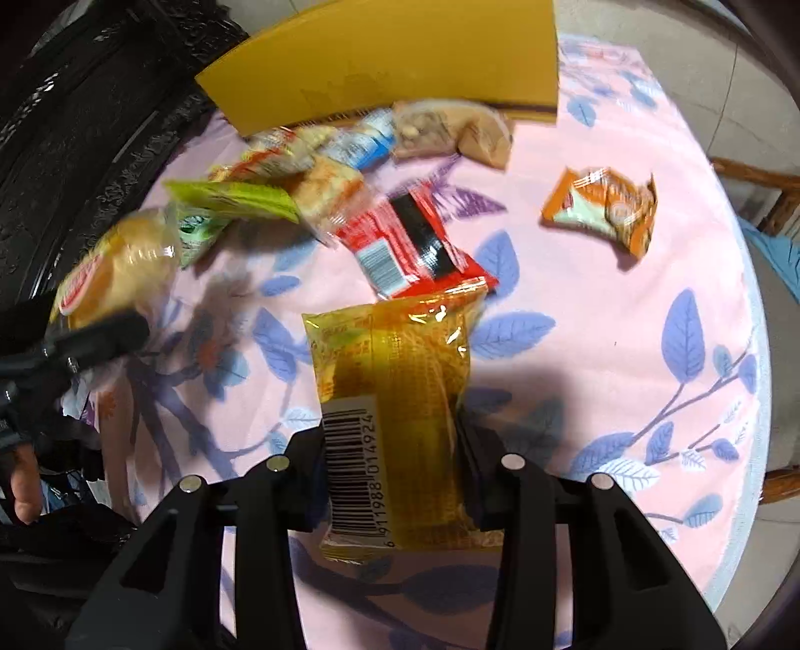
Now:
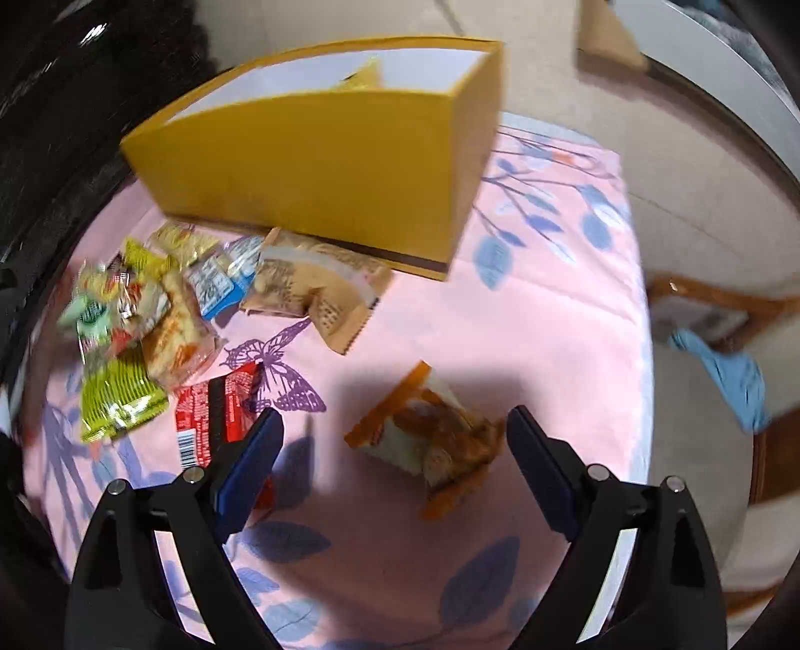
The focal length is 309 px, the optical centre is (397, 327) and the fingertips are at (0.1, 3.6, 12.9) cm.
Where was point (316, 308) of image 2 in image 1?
[472, 138]
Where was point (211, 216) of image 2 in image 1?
[317, 117]
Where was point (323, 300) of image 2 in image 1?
[479, 127]
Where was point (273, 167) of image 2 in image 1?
[407, 43]
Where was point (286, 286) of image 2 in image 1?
[441, 123]
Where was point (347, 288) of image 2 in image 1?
[492, 121]
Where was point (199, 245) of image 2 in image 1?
[316, 134]
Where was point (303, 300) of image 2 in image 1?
[456, 136]
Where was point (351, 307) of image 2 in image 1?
[497, 137]
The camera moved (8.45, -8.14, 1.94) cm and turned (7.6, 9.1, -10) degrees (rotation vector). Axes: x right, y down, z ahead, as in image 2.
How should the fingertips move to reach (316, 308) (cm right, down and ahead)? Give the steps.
Same point in image 1: (472, 138)
Lens distortion: too large to triangulate
Depth by eye: about 16.7 cm
Right of the camera = (x - centre x) * depth / focal length = (316 - 397) * 16.7 / 309 = -4.4 cm
Down from the camera = (y - centre y) * depth / focal length = (308 - 327) * 16.7 / 309 = -1.0 cm
From the fingertips = (right, down, depth) - fingertips = (-4.4, -1.0, 16.7) - (0.1, 3.6, 12.9) = (-4.5, -4.6, 3.8) cm
Between the fingers? no
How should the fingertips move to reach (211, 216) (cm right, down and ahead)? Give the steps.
Same point in image 1: (317, 117)
Lens distortion: too large to triangulate
Depth by eye: about 22.1 cm
Right of the camera: about -16.3 cm
Down from the camera: about -9.7 cm
From the fingertips = (right, down, depth) - fingertips = (-16.3, -9.7, 22.1) - (0.1, 3.6, 12.9) = (-16.4, -13.3, 9.2) cm
Between the fingers? no
